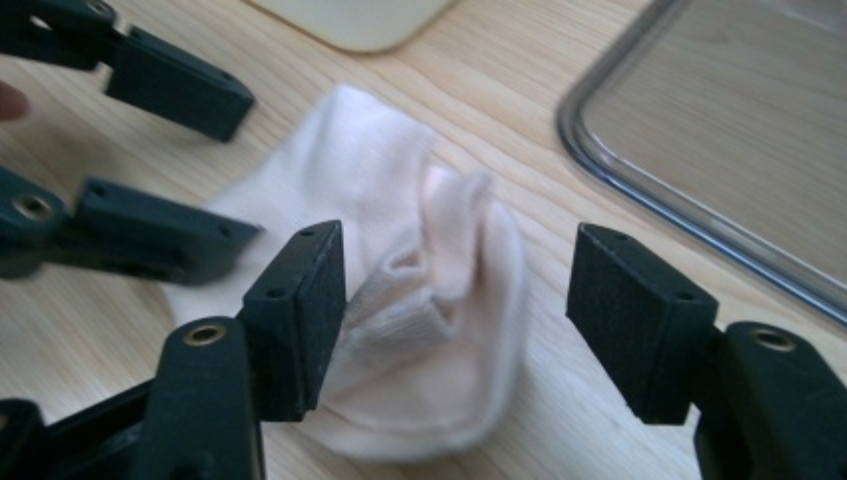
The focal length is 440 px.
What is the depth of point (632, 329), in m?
0.076
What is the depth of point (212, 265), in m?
0.107
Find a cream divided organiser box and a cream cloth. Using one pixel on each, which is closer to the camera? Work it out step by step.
Cream divided organiser box: pixel (362, 25), depth ≈ 17.8 cm
Cream cloth: pixel (424, 365), depth ≈ 12.0 cm
Compare the depths: 12.0 < 17.8
Closer to the camera: cream cloth
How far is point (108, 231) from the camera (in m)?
0.094
